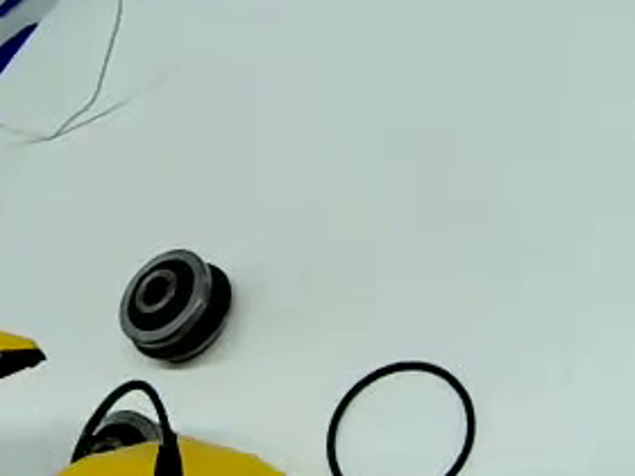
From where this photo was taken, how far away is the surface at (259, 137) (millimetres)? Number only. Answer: 238
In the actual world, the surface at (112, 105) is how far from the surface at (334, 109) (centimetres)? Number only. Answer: 21.5
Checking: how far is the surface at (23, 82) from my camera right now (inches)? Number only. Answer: 21.6
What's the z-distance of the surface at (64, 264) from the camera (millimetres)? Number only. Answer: 247
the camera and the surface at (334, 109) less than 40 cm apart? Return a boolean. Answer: true
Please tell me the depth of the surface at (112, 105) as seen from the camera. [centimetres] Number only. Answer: 34.7
